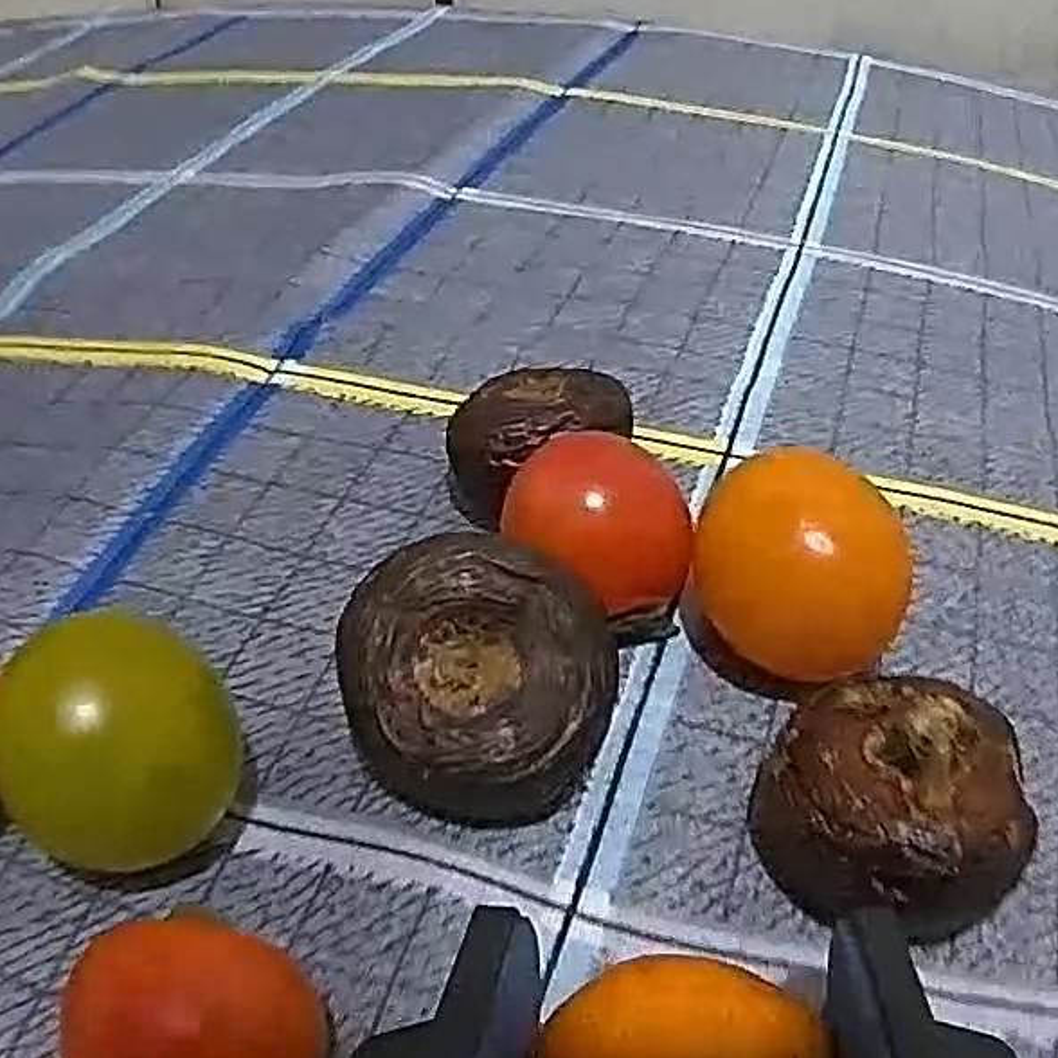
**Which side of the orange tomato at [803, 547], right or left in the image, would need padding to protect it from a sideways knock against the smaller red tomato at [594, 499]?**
left

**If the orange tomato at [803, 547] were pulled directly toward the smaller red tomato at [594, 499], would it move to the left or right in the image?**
left

